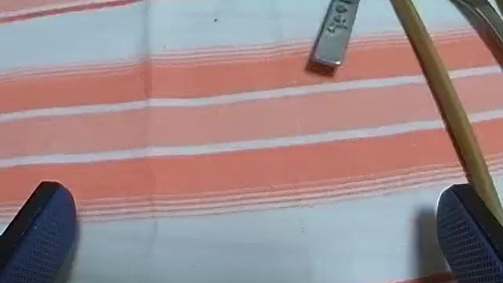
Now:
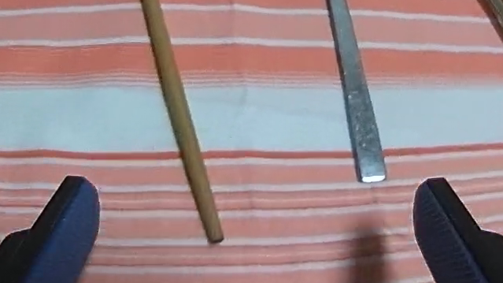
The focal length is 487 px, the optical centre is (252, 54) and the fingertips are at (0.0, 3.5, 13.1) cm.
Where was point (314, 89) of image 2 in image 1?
[261, 213]
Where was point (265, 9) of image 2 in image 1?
[192, 100]
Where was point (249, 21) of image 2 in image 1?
[170, 121]
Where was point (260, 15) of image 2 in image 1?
[185, 110]
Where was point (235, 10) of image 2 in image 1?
[152, 107]
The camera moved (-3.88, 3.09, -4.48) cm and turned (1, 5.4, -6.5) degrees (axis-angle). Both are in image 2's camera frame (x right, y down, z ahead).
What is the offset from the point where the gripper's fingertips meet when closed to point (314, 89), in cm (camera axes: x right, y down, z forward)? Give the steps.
Same point in image 1: (261, 213)
Lens distortion: small
Without the rotation = (261, 213) rotated by (-1, -5.4, 6.5) degrees = (196, 221)
Parallax in y = 221 - 89 = 132 px
Pixels from centre = 221 - 54 = 167 px
Depth = (focal length × move down - pixels from centre × move ahead) / parallax = (487 × 3.09 - 167 × (-4.48)) / 132 = (1504.83 - (-748.16)) / 132 = 2252.99 / 132 = 17.1 cm
Right of the camera = (x - centre x) × depth / focal length = (314 - 252) × 17.1 / 487 = 2.2 cm
Down from the camera = (y - centre y) × depth / focal length = (89 - 54) × 17.1 / 487 = 1.2 cm
Offset = (right, down, depth) - fingertips = (2.2, 1.2, 17.1) - (0.0, 3.5, 13.1) = (2.2, -2.3, 4.0) cm
Between the fingers? no
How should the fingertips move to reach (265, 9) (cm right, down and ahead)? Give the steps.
Same point in image 1: (192, 100)
Lens distortion: small
Without the rotation = (192, 100) rotated by (-1, -5.4, 6.5) degrees = (139, 100)
Parallax in x = 139 - 265 = -126 px
Pixels from centre = 139 - 252 = -113 px
Depth = (focal length × move right - pixels from centre × move ahead) / parallax = (487 × (-3.88) - (-113) × (-4.48)) / (-126) = (-1889.56 - 506.24) / (-126) = -2395.8 / (-126) = 19.0 cm
Right of the camera = (x - centre x) × depth / focal length = (265 - 252) × 19.0 / 487 = 0.5 cm
Down from the camera = (y - centre y) × depth / focal length = (9 - 54) × 19.0 / 487 = -1.8 cm
Offset = (right, down, depth) - fingertips = (0.5, -1.8, 19.0) - (0.0, 3.5, 13.1) = (0.5, -5.3, 5.9) cm
Between the fingers? no
